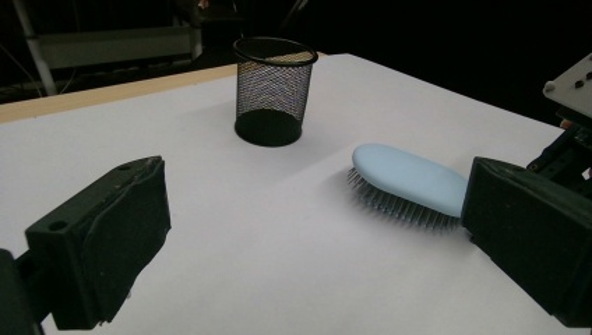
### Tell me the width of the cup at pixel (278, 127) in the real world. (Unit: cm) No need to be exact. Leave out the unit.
7

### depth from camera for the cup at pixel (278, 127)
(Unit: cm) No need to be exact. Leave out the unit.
34

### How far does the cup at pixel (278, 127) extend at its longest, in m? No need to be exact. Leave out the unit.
0.13

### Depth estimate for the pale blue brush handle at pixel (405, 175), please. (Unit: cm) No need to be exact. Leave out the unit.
27

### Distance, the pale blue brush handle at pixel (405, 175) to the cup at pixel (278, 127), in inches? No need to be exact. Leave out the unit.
6

